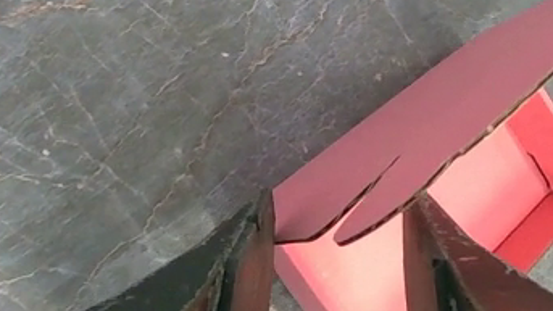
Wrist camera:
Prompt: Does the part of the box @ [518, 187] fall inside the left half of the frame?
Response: no

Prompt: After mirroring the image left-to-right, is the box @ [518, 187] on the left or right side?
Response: left

